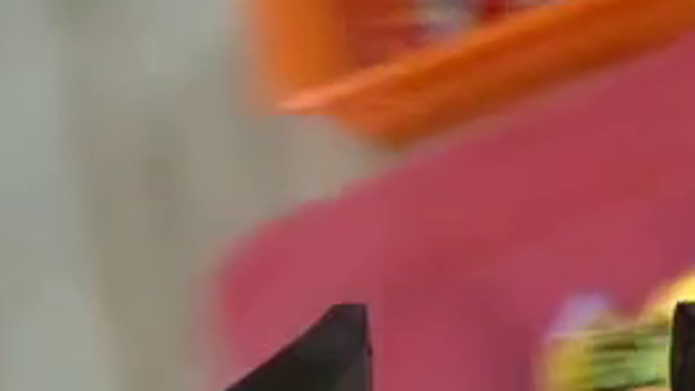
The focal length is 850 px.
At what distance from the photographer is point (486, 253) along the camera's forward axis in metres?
0.256

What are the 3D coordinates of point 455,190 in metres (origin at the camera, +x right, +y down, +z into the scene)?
(0.029, -0.001, 0.220)

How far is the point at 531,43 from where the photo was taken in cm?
23.0

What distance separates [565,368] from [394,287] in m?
0.070

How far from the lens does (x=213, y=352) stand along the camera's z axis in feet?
0.909

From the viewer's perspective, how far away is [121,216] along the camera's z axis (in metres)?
0.311

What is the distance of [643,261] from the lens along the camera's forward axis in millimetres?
238

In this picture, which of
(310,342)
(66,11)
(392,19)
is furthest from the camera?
(66,11)

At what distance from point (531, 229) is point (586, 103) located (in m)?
0.047

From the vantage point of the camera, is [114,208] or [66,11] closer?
[114,208]

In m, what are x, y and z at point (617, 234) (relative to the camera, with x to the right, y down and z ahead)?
(0.080, 0.012, 0.243)

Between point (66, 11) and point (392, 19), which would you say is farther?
point (66, 11)

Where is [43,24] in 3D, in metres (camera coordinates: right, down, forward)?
(-0.120, -0.068, 0.360)

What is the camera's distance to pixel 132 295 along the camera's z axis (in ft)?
0.977

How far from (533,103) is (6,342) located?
0.647 feet

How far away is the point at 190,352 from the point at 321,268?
7.0 centimetres

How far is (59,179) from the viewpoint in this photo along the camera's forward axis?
328 millimetres

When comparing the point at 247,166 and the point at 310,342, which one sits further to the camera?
the point at 247,166

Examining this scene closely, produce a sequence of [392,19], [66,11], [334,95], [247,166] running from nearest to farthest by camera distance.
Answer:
1. [334,95]
2. [392,19]
3. [247,166]
4. [66,11]

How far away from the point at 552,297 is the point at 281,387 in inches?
6.92

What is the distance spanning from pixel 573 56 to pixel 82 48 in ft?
0.647

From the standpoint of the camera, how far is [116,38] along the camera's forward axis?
0.343 metres

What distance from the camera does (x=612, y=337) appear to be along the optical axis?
0.202 metres
